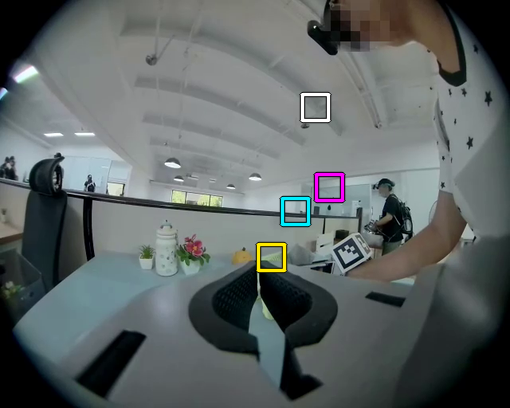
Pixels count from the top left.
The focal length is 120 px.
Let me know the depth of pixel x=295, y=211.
Roughly 4.50m.
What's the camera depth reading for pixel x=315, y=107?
Roughly 2.24m.
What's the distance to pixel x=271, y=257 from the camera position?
Roughly 0.31m.
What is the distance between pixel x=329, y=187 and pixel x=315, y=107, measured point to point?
Roughly 3.66m.
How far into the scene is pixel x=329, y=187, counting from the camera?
Roughly 4.92m.
